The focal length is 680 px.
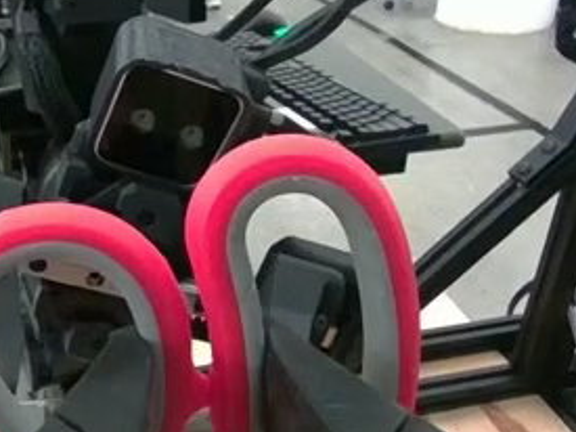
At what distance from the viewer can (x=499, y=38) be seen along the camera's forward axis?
4.615 metres

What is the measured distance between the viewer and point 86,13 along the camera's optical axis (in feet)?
0.853

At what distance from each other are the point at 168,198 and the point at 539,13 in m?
4.665

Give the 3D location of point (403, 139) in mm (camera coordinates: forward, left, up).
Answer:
(797, -122, 84)

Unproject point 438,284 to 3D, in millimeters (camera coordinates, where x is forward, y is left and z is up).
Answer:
(497, -100, -47)

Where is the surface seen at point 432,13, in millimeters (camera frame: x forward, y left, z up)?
(5121, -977, 1424)

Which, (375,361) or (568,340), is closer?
(375,361)

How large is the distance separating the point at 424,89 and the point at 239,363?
3.865 meters

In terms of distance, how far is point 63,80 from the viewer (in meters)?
0.266

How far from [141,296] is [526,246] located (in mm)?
2269

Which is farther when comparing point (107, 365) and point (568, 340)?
point (568, 340)

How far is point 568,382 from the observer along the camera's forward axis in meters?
0.577

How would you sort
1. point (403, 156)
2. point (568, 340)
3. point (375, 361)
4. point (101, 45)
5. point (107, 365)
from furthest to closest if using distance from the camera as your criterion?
point (403, 156) → point (568, 340) → point (101, 45) → point (375, 361) → point (107, 365)

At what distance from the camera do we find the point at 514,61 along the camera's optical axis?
426.9 cm

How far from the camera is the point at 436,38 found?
4.604 meters

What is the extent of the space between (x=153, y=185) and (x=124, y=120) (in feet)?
0.083

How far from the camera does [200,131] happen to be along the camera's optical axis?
0.226m

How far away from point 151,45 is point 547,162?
0.330 metres

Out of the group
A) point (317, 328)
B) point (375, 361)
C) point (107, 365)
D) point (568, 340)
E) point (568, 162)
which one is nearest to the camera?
point (107, 365)

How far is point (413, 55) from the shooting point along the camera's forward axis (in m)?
4.311

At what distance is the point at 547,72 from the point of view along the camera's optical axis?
4.142m

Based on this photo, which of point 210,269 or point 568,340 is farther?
point 568,340
